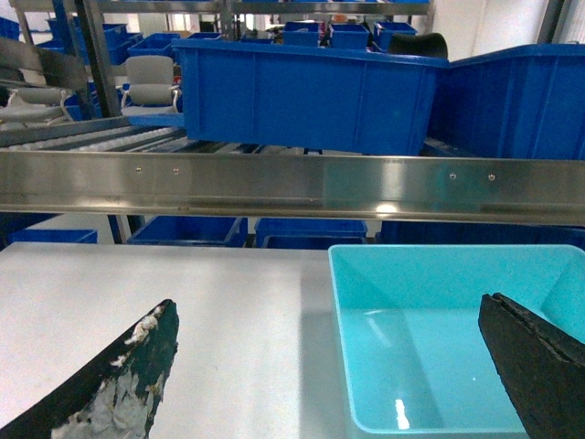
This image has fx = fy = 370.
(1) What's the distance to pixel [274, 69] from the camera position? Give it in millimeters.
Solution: The estimated depth of pixel [274, 69] from the camera is 636 mm.
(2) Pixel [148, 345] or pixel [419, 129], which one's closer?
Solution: For pixel [419, 129] versus pixel [148, 345], closer to the camera is pixel [148, 345].
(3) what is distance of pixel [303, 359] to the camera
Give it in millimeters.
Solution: Pixel [303, 359] is at a depth of 434 mm.
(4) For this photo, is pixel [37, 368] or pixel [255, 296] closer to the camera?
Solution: Between pixel [37, 368] and pixel [255, 296], the lens is nearest to pixel [37, 368].
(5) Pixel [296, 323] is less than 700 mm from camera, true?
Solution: yes
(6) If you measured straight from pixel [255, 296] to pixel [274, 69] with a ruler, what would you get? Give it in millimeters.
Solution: The segment joining pixel [255, 296] and pixel [274, 69] has a length of 386 mm.
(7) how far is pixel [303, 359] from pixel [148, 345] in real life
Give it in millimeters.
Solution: The vector from pixel [148, 345] to pixel [303, 359] has a length of 378 mm.
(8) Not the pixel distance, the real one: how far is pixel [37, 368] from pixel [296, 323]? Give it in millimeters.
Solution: As the crow flies, pixel [37, 368] to pixel [296, 323] is 308 mm.
